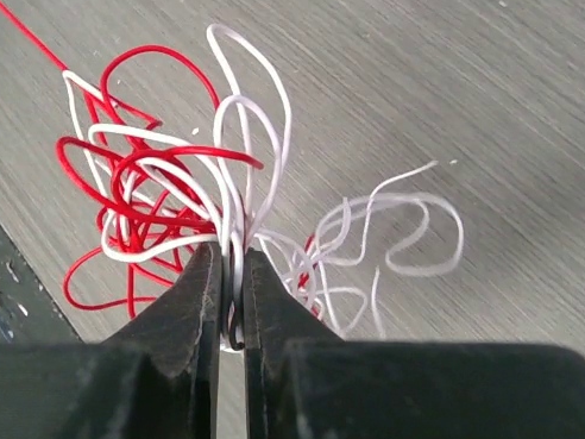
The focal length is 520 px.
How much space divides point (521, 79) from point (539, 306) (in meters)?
0.125

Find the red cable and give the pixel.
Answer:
[124,176]

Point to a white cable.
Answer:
(249, 140)

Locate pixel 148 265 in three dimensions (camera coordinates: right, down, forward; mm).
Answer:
(-109, 35, 379)

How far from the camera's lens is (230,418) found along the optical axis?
1.184 feet

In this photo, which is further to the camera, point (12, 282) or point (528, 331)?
point (12, 282)

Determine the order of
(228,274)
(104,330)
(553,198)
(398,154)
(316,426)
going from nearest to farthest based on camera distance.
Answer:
(316,426) < (228,274) < (553,198) < (398,154) < (104,330)

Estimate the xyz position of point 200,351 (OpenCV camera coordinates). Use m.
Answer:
(-0.014, 0.020, 0.076)

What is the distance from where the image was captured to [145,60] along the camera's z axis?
14.78 inches

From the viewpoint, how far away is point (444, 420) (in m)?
0.033

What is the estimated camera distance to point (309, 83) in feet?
1.092

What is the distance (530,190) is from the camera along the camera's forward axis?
29.3 centimetres

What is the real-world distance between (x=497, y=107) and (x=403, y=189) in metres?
0.069

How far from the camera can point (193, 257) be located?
128mm

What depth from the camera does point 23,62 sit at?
1.369 feet

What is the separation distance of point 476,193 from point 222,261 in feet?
0.698

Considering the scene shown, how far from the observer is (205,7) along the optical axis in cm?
35.6

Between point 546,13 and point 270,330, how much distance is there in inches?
10.90

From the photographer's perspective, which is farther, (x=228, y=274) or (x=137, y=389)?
(x=228, y=274)
